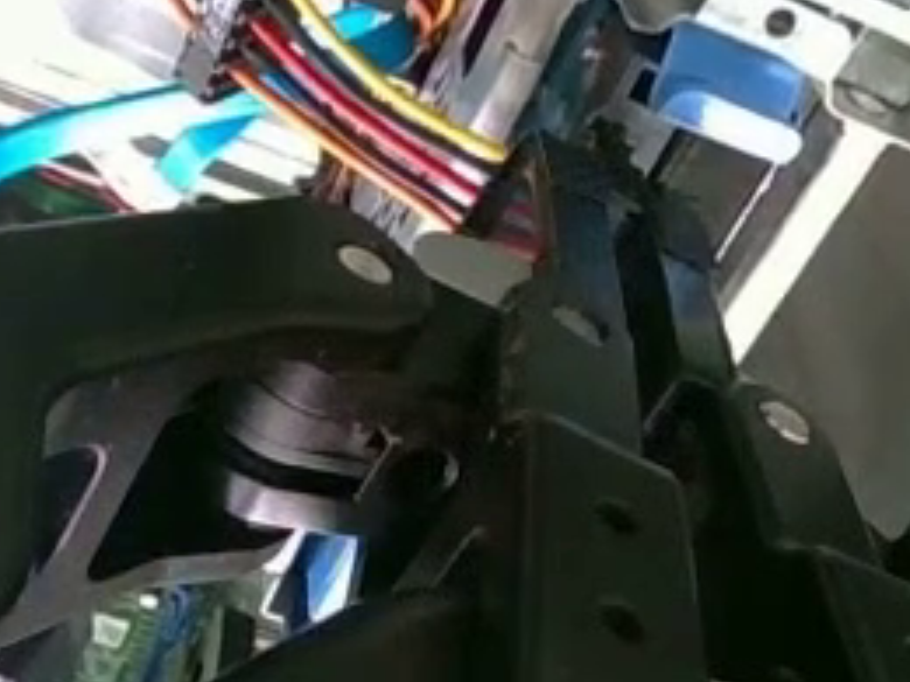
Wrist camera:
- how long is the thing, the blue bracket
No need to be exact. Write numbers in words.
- seventeen millimetres
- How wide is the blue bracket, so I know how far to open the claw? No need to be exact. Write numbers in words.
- eleven millimetres
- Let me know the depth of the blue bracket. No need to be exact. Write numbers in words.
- one hundred fifty millimetres
